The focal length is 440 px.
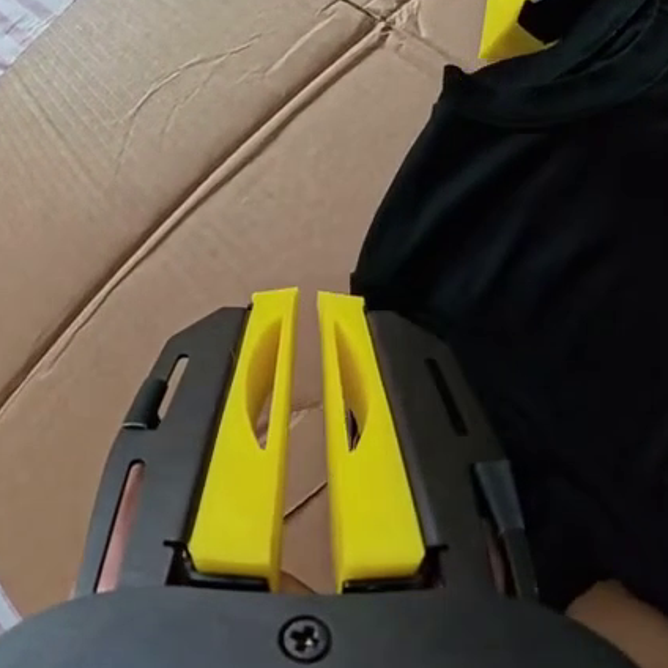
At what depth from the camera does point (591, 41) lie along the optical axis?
26.9cm

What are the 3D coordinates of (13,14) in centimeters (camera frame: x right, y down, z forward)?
(-42.9, -42.9, 39.9)

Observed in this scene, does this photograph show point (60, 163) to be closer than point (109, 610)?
No

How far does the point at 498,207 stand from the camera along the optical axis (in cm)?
27.0

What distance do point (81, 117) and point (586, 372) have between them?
446 millimetres

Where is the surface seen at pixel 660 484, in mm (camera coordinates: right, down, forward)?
(214, 101, 240)

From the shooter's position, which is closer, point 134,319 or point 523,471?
point 523,471

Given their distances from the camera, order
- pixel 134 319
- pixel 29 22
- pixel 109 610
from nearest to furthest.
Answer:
pixel 109 610, pixel 134 319, pixel 29 22

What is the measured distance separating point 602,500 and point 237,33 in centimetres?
43.6

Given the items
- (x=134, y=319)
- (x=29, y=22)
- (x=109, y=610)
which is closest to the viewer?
(x=109, y=610)

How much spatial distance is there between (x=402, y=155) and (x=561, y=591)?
1.019 feet

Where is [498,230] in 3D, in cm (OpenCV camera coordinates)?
(10.6, -6.4, 26.9)

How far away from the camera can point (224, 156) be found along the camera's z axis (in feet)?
0.999

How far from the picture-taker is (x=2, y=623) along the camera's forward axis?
309 millimetres

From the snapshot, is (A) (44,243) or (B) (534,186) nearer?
(B) (534,186)

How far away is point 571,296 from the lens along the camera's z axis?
10.32 inches

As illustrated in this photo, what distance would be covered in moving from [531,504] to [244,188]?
0.283 m

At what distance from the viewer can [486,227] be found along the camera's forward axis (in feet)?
0.886

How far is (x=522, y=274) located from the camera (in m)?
0.267

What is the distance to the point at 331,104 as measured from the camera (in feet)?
0.977

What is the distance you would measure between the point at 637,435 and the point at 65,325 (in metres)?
0.419

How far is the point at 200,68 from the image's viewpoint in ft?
1.025

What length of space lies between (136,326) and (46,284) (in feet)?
0.330
